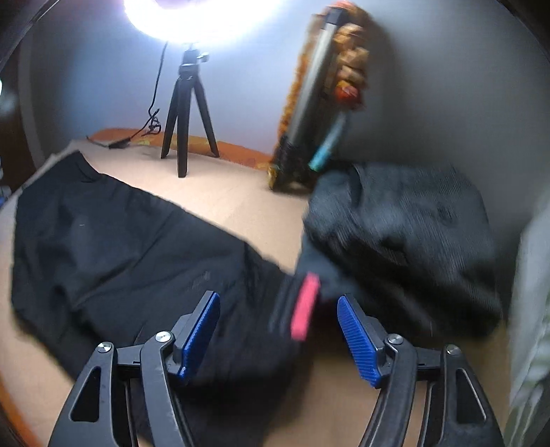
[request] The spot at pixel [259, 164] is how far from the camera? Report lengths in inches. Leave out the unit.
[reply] 14
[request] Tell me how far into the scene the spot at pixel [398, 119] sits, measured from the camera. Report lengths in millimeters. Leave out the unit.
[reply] 272
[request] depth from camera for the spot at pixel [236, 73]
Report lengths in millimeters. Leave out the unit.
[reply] 301
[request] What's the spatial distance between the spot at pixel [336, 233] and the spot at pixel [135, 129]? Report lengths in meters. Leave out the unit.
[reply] 0.53
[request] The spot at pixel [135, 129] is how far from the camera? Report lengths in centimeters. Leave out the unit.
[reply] 42
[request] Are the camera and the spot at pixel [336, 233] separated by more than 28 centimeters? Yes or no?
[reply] No.
